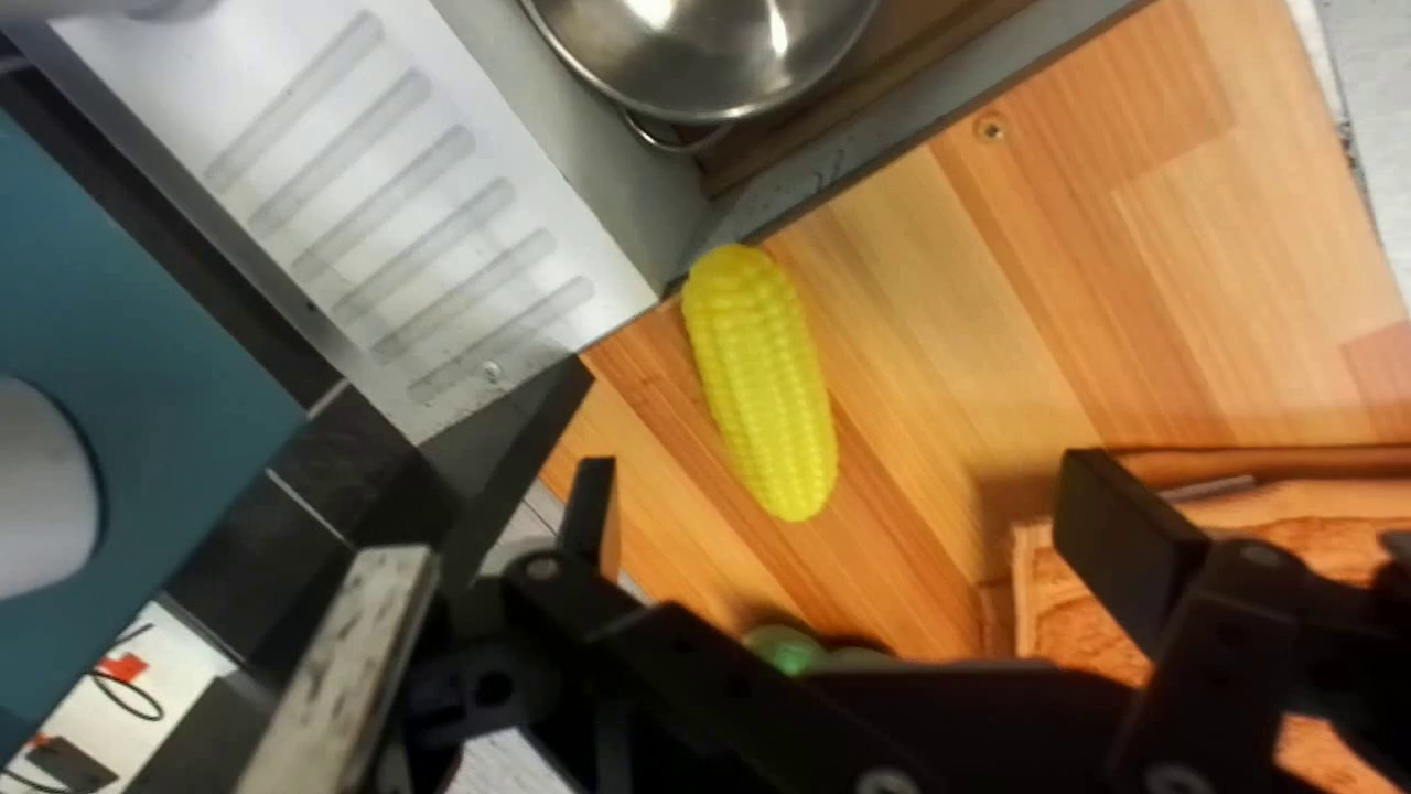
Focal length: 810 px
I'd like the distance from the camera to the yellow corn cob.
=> 22.1cm
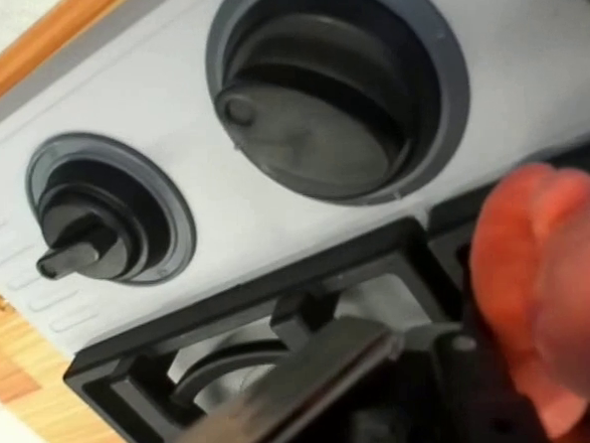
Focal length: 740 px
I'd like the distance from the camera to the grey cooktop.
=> 15.0cm
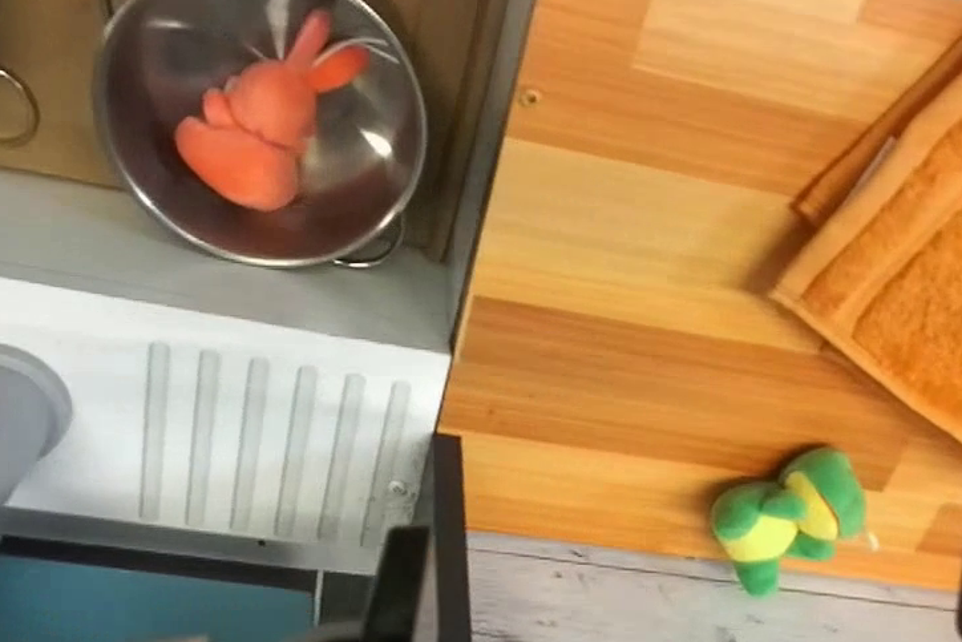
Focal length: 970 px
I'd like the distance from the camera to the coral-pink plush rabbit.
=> 38.2cm
